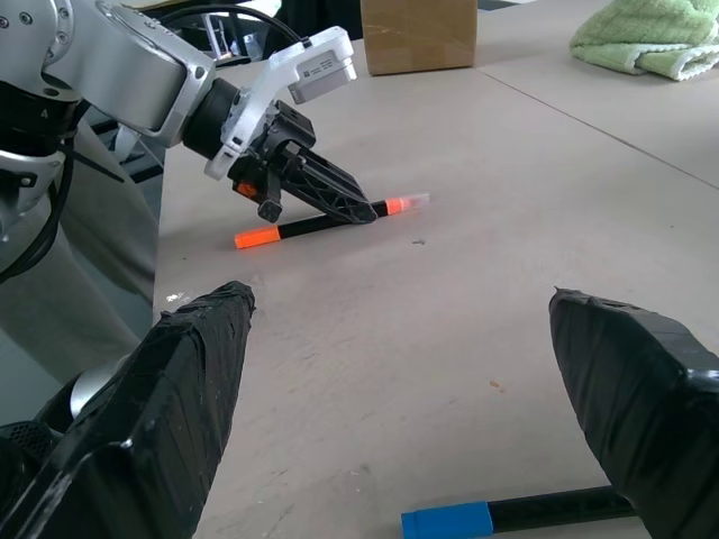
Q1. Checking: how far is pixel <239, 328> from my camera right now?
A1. 0.095 m

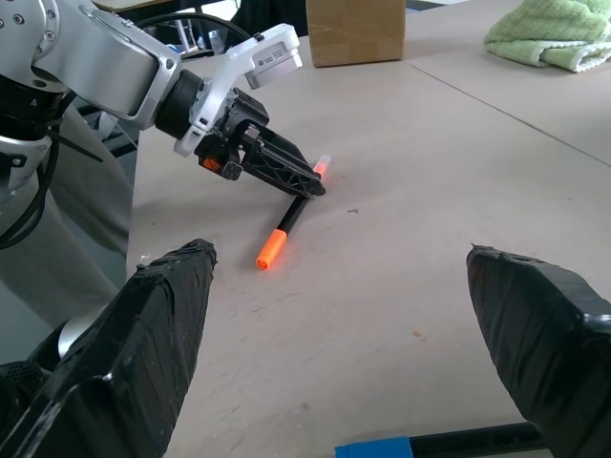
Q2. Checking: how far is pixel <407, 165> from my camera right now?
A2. 0.332 m

